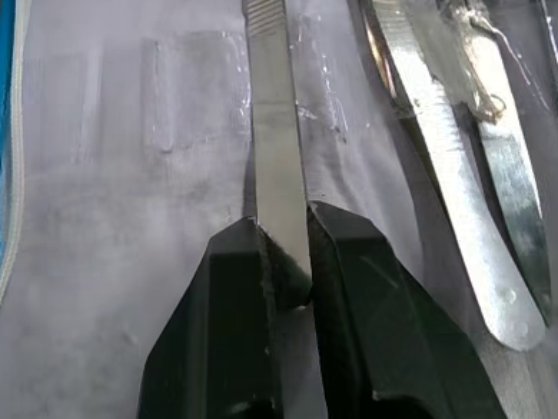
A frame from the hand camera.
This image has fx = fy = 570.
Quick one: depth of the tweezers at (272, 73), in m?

0.118 m

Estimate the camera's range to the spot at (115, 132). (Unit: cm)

11.2 cm

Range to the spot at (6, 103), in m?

0.116 m

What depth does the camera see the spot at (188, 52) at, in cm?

12.1 cm

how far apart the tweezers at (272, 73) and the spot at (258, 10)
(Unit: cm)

1.9 cm

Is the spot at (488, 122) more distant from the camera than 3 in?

Yes

